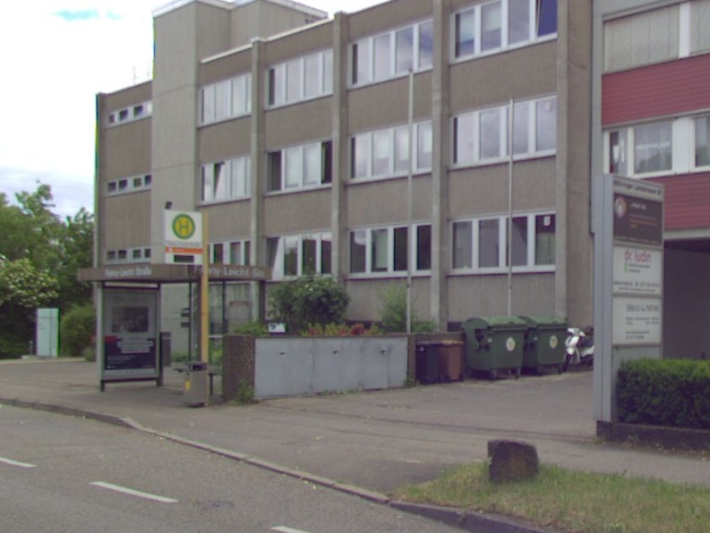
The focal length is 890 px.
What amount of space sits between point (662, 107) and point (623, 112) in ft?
3.73

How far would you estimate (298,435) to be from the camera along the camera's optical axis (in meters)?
11.8

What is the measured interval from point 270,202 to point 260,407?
827 inches

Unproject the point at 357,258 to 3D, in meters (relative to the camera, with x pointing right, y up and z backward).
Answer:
(0.17, 0.26, -32.24)

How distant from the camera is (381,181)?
30346mm

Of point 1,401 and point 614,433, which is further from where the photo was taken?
point 1,401

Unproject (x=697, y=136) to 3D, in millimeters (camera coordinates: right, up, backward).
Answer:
(9040, 3360, -22774)

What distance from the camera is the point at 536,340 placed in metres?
21.3

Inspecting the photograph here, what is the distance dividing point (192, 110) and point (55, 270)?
10.5 meters

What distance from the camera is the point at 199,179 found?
128 ft

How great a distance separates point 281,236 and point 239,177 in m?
3.80

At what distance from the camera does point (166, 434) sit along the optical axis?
1244 centimetres

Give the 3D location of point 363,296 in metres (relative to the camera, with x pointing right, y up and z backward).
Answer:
(0.34, -1.02, -30.96)

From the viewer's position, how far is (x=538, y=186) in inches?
995

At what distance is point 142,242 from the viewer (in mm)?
42412

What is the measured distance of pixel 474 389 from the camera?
16.4 m

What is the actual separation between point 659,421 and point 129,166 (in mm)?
36779

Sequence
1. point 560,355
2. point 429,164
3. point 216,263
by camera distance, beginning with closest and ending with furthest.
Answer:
point 216,263 < point 560,355 < point 429,164

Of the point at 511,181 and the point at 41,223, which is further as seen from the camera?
the point at 41,223

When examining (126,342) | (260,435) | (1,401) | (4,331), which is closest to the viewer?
(260,435)

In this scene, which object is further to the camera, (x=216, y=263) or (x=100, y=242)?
(x=100, y=242)

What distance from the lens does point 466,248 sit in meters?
27.8

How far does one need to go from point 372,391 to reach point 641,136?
478 inches
